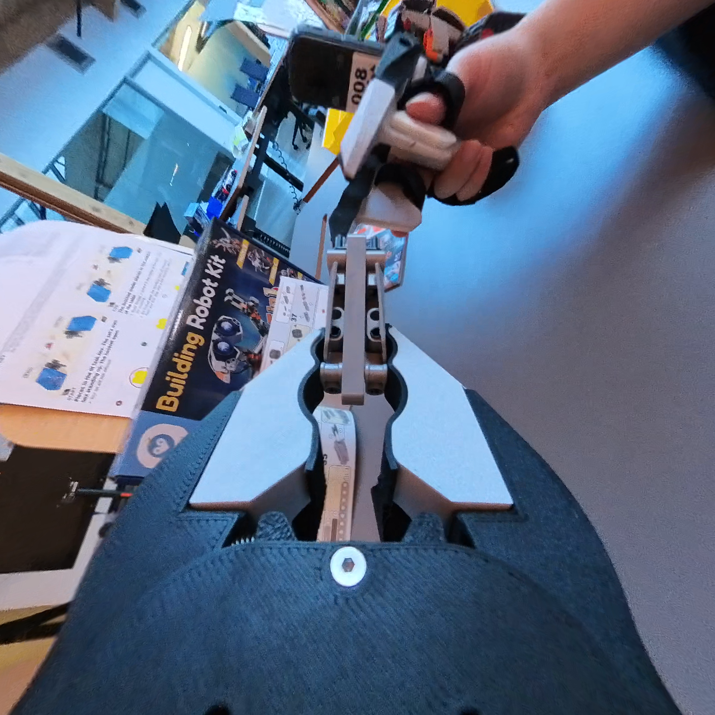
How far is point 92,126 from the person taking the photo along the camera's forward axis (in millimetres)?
4179

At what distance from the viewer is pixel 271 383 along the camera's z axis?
0.098 metres

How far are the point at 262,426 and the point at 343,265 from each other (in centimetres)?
7.8

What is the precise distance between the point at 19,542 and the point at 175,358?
1.448 meters

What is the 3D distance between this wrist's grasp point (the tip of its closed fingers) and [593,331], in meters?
0.184

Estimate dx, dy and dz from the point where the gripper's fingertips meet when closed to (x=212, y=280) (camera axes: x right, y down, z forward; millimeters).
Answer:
(-177, -80, 214)

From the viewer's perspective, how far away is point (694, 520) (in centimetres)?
15.5

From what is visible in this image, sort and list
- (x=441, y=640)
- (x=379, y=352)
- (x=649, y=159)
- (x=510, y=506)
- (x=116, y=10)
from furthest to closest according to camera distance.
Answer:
1. (x=116, y=10)
2. (x=649, y=159)
3. (x=379, y=352)
4. (x=510, y=506)
5. (x=441, y=640)

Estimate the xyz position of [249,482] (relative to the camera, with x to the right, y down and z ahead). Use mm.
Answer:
(-24, 28, 68)

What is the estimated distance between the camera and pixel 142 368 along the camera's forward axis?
39.9 cm

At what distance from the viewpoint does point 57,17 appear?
410.4cm

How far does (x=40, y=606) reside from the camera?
10.110 ft

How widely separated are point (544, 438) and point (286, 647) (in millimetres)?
231

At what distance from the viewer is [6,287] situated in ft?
1.276

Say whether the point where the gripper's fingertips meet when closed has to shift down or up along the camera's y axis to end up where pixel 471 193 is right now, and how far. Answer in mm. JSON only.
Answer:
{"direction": "up", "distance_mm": 111}

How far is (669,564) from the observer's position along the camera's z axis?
15.7 cm

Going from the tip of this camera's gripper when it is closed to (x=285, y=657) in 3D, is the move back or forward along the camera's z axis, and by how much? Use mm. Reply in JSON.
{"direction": "back", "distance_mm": 112}

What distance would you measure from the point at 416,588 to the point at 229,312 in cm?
37.6

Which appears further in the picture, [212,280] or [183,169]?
[183,169]

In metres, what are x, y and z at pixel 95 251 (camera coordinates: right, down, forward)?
(-0.385, -0.156, 0.441)

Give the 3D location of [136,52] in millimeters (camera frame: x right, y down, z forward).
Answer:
(-3522, -4857, 4780)

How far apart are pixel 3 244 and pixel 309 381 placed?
0.628 metres

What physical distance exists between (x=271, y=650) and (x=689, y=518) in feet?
0.731

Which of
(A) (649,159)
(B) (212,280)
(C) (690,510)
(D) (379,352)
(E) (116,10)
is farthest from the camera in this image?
(E) (116,10)

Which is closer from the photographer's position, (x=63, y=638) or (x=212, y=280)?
(x=63, y=638)

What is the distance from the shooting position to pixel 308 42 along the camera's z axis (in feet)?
0.722
